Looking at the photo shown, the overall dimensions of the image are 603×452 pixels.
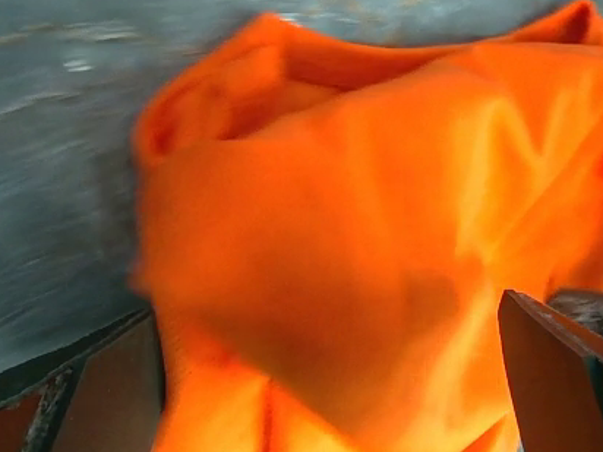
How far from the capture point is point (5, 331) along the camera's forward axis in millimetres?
131

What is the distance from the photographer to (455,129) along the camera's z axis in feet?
0.474

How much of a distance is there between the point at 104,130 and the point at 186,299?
0.137ft

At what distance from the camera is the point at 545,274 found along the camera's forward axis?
228mm

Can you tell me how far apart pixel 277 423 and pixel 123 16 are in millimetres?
110

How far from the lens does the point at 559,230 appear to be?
0.730 feet

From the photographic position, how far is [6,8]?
0.112 meters

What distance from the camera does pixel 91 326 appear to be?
14.3 centimetres

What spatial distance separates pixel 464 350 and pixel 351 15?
0.324ft

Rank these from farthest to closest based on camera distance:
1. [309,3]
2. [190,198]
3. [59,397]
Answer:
[309,3] → [190,198] → [59,397]

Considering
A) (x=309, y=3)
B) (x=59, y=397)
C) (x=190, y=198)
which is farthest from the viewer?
(x=309, y=3)

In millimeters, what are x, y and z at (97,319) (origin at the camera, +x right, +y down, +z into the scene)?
(-50, 23, 143)

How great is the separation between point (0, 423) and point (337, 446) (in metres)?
0.113

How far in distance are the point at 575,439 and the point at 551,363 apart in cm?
1.6

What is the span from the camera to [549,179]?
18.3 cm

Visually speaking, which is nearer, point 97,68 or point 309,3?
point 97,68

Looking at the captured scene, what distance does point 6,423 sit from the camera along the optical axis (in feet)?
0.254

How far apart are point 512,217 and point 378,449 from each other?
88mm

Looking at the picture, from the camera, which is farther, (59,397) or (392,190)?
(392,190)

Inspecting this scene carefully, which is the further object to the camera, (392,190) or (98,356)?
(392,190)

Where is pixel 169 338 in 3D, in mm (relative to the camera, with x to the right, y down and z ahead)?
(-30, 26, 133)

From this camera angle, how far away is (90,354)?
0.103 metres

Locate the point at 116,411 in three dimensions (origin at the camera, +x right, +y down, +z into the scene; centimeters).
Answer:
(-3.6, 3.6, 11.3)
